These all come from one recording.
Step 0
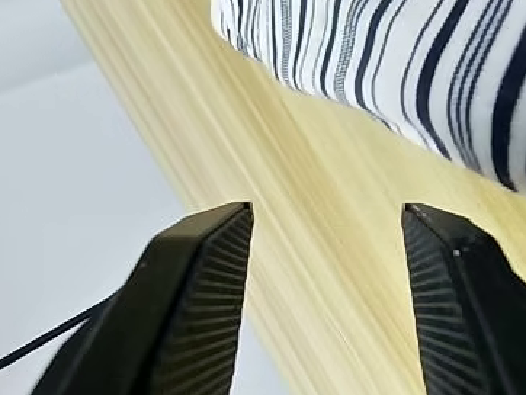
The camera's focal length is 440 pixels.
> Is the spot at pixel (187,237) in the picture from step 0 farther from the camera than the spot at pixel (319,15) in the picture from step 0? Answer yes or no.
no
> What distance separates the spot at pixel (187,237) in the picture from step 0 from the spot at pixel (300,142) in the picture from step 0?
~16.1cm
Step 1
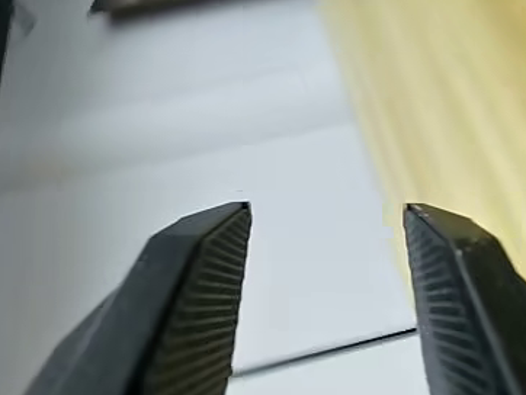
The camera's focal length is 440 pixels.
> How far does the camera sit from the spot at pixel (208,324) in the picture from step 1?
~7.4cm
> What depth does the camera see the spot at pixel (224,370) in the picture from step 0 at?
~8.2cm
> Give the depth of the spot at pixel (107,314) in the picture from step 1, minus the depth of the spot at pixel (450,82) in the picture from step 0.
-3.5cm
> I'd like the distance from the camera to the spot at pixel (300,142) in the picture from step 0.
~23.0cm
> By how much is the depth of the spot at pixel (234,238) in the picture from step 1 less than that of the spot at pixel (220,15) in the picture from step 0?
14.7cm
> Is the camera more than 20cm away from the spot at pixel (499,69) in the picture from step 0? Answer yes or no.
no
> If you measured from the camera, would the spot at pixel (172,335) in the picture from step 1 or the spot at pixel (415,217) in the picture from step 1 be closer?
the spot at pixel (172,335) in the picture from step 1
